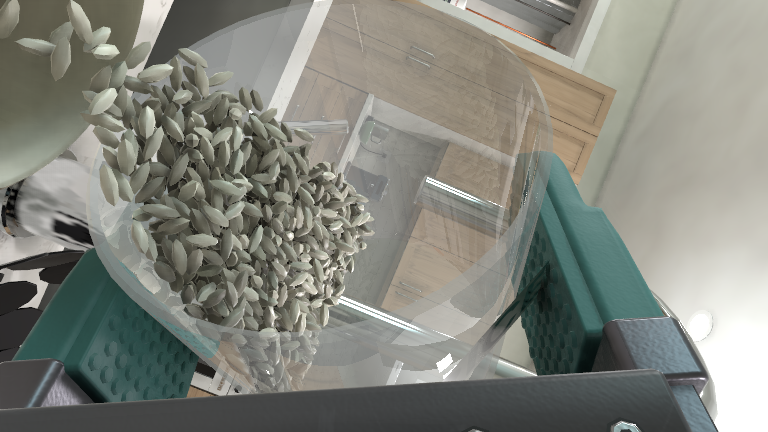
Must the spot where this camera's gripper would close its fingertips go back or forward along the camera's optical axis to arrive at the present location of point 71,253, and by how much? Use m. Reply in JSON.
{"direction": "forward", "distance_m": 0.085}

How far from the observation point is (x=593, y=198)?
3.429 m

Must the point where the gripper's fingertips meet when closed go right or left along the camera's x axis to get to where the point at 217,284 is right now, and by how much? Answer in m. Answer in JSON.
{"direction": "left", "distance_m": 0.030}

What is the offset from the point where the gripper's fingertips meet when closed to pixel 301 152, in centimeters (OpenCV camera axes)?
(-1.6, -2.1, 1.0)

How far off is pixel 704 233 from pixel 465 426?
2641 millimetres

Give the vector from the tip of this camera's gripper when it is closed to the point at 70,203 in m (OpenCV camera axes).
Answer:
(-0.157, -0.009, 0.126)

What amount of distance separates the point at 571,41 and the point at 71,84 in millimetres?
6331

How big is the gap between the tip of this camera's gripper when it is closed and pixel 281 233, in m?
0.020

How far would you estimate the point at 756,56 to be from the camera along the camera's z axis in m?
2.406

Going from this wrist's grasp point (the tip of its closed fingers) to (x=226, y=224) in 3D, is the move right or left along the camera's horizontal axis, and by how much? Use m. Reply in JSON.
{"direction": "left", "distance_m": 0.025}

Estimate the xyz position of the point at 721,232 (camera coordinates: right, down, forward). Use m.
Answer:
(1.493, 0.073, 2.151)

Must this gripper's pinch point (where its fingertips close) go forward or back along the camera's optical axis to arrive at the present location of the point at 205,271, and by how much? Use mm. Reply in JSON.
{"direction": "back", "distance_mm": 24}

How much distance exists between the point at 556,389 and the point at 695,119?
317.1 cm

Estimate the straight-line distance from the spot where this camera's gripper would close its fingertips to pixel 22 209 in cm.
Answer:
22.2

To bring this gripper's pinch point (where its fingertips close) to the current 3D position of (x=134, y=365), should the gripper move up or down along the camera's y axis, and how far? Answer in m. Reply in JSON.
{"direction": "down", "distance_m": 0.028}

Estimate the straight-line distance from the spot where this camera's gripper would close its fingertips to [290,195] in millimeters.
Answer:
20

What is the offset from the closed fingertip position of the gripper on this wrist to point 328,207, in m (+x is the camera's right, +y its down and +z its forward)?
(-0.009, -0.005, 0.020)

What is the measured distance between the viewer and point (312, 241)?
0.142 m

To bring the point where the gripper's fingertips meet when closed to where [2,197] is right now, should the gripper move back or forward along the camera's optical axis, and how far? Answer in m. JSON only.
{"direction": "forward", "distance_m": 0.119}

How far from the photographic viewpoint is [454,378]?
8.9cm
